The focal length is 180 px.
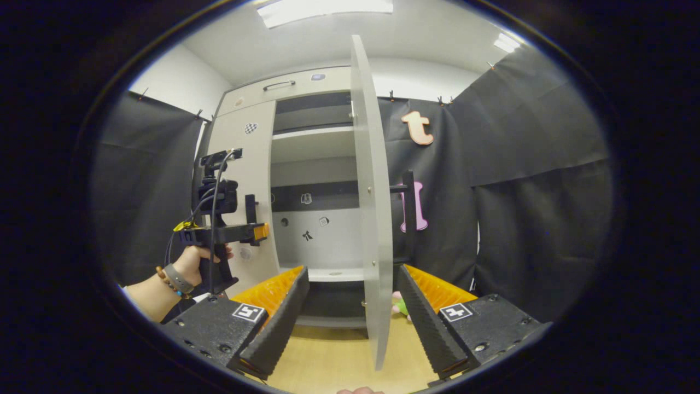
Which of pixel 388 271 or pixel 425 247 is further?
pixel 425 247

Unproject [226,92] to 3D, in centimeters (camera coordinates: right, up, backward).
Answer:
(-50.1, 49.8, -43.0)

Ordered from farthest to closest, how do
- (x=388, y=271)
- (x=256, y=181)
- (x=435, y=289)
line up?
(x=256, y=181) → (x=388, y=271) → (x=435, y=289)

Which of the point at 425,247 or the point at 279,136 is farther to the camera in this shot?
the point at 425,247

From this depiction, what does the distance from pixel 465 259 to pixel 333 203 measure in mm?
942

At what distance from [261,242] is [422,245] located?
2.853 ft

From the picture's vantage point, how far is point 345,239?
71.0cm

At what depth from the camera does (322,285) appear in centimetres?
55.9

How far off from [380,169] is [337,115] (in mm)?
543

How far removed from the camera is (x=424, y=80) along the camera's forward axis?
0.975m

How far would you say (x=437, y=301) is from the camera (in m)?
0.085

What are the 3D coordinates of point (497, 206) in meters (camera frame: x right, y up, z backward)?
(0.819, -0.030, -0.724)

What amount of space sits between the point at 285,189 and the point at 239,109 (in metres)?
0.433

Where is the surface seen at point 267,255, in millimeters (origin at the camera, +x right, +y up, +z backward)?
(-228, -167, -419)

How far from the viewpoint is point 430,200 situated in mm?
949

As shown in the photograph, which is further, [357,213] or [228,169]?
[357,213]

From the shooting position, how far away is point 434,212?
37.27 inches

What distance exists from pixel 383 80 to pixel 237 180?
1252 millimetres

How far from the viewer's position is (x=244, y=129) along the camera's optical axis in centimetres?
42.2

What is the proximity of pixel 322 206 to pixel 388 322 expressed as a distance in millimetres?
597

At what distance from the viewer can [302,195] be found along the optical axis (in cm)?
72.5

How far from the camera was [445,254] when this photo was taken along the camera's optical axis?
937 millimetres

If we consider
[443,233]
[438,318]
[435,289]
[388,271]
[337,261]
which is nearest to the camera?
[438,318]
